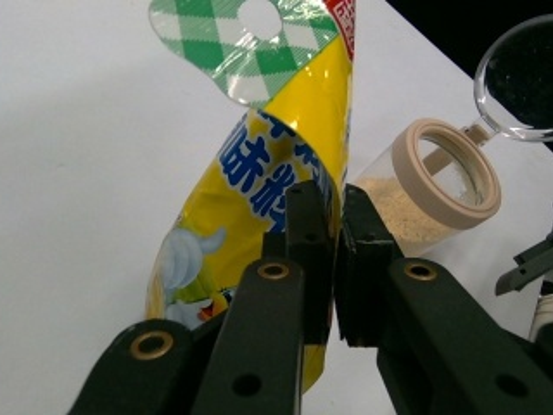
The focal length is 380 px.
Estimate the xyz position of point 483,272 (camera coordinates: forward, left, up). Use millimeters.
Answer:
(345, -193, -61)

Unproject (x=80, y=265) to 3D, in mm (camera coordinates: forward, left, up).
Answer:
(214, 111, -33)

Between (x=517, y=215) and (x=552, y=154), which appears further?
(x=552, y=154)

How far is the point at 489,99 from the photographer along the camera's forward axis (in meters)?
0.255

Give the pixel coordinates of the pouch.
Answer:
[273, 147]

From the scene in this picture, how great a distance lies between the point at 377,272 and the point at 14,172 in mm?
232

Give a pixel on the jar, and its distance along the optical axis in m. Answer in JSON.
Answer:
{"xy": [438, 185], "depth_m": 0.222}

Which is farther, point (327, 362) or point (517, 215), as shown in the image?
point (517, 215)

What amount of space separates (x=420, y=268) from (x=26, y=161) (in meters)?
0.243

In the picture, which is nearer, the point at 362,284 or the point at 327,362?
the point at 362,284

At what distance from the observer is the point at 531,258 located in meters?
0.219

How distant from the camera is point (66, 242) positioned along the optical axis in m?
0.217

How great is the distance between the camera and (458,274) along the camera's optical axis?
1.086ft

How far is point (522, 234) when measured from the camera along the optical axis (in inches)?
15.56

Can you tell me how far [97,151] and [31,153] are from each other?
0.037 metres

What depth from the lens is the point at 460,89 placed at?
0.500 metres

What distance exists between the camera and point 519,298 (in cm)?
34.6

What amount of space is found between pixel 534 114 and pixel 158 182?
0.855ft

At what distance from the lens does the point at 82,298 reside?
206mm
